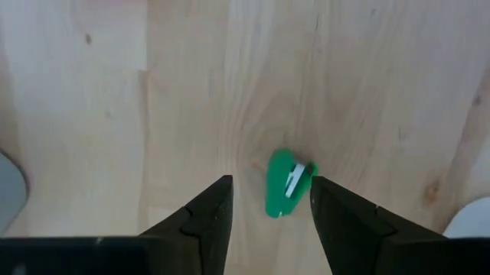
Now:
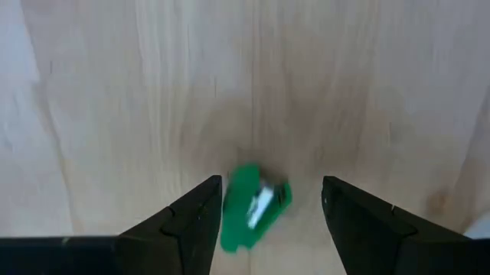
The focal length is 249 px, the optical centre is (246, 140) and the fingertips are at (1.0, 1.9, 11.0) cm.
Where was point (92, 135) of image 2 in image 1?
[175, 116]
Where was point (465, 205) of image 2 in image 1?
[453, 196]
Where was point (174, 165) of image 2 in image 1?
[233, 144]
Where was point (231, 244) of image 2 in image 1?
[274, 212]
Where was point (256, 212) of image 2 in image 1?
[292, 185]
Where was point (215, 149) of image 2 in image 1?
[267, 134]
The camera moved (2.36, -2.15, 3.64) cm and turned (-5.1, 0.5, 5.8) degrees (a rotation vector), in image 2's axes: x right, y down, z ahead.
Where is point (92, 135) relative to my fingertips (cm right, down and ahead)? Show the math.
In image 1: (175, 116)
Lens distortion: small
With the camera's turn undone = (175, 116) rotated by (5.1, -0.5, -5.8) degrees = (169, 101)
Disparity in x = 169 - 92 = 77 px
Pixels from centre = 169 - 246 = -77 px
Depth = (focal length * move right - pixels from centre * move ahead) / disparity = (249 * 2.36 - (-77) * 3.64) / 77 = (587.64 - (-280.28)) / 77 = 867.92 / 77 = 11.3 cm
Right of the camera = (x - centre x) * depth / focal length = (92 - 246) * 11.3 / 249 = -7.0 cm
Down from the camera = (y - centre y) * depth / focal length = (135 - 140) * 11.3 / 249 = -0.2 cm
Offset = (right, down, depth) - fingertips = (-7.0, -0.2, 11.3) - (1.0, 1.9, 11.0) = (-8.0, -2.1, 0.3) cm
Would closing now pinch that exact spot? no
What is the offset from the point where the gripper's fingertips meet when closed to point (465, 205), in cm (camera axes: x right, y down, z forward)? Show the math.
In image 1: (453, 196)
Lens distortion: small
With the camera's turn undone = (453, 196) rotated by (5.1, -0.5, -5.8) degrees = (450, 152)
Disparity in y = 152 - 205 = -53 px
Pixels from centre = 152 - 140 = 12 px
Depth = (focal length * move down - pixels from centre * move ahead) / disparity = (249 * (-2.15) - 12 * 3.64) / (-53) = (-535.35 - 43.68) / (-53) = -579.03 / (-53) = 10.9 cm
Right of the camera = (x - centre x) * depth / focal length = (465 - 246) * 10.9 / 249 = 9.6 cm
Down from the camera = (y - centre y) * depth / focal length = (205 - 140) * 10.9 / 249 = 2.8 cm
Offset = (right, down, depth) - fingertips = (9.6, 2.8, 10.9) - (1.0, 1.9, 11.0) = (8.6, 0.9, -0.1) cm
Would closing now pinch that exact spot? no
